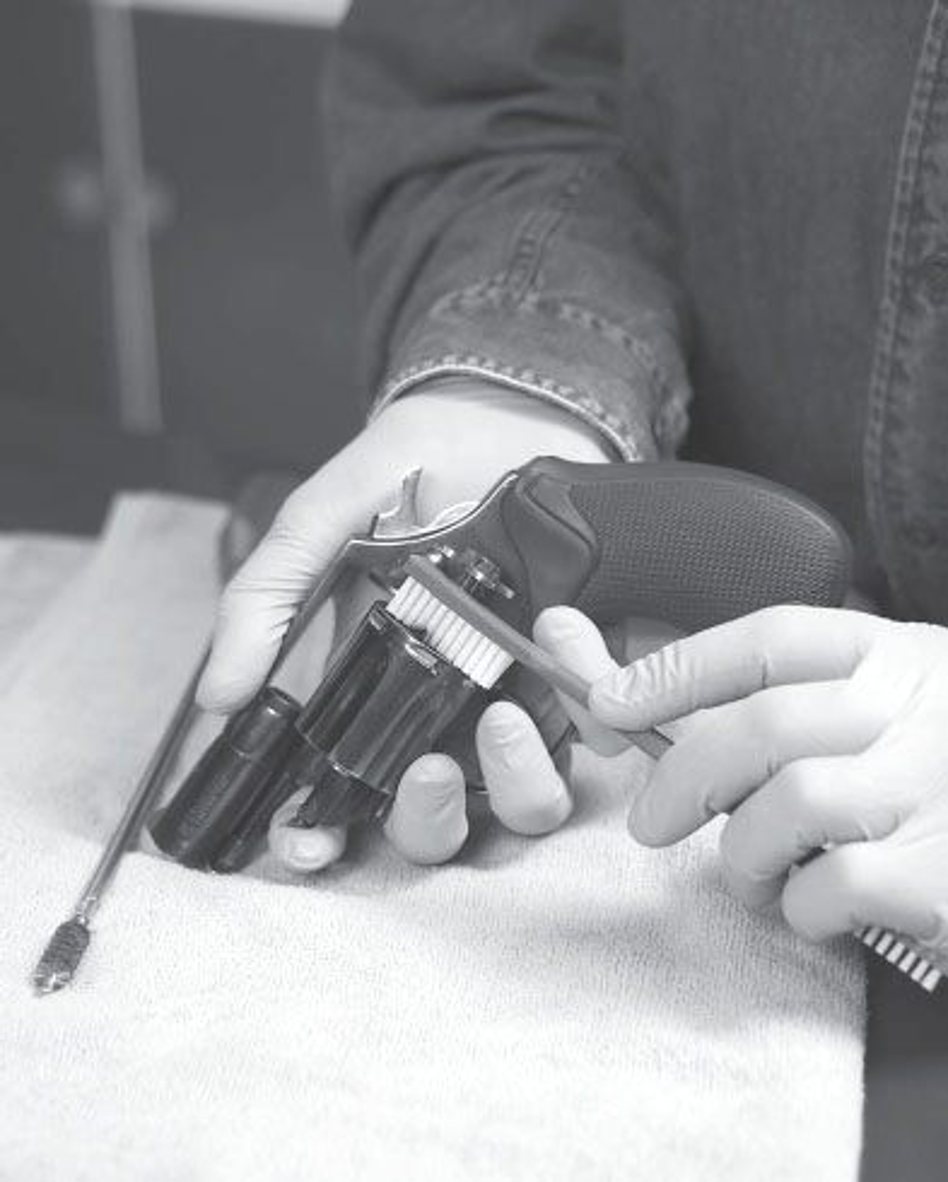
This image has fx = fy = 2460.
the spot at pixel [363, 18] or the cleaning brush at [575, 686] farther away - The spot at pixel [363, 18].
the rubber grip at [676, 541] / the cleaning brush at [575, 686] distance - 5 centimeters.
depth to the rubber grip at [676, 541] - 61 centimeters.
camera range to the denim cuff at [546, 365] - 69 centimeters.
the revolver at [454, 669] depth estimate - 61 centimeters.
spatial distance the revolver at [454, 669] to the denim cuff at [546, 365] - 12 centimeters.
